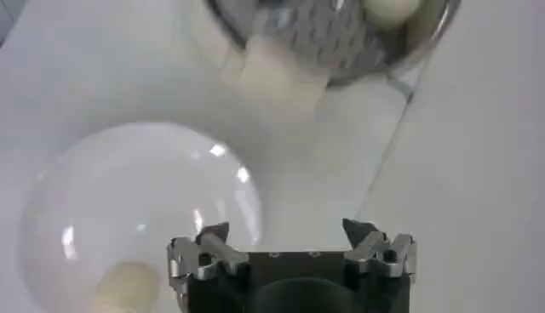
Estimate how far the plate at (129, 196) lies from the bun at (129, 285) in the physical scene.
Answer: about 0.125 meters
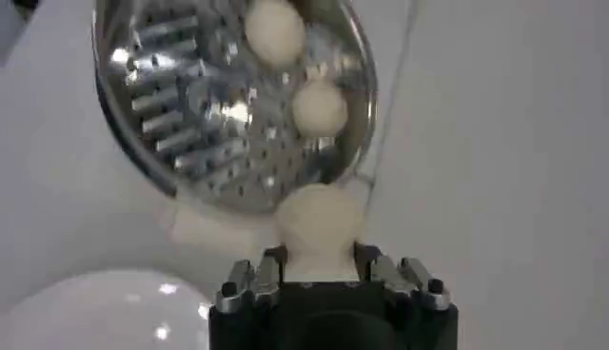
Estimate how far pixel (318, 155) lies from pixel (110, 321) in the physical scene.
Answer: about 0.343 meters
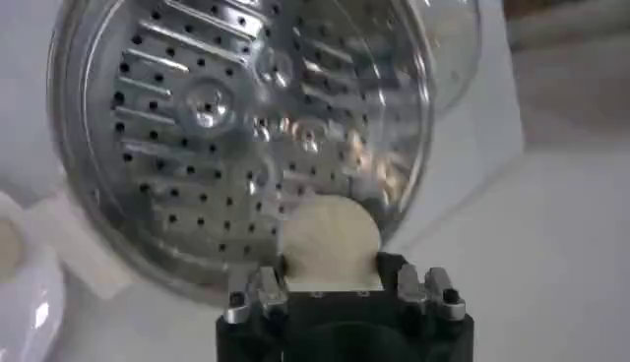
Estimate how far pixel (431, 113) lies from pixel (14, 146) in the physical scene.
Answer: about 0.430 meters
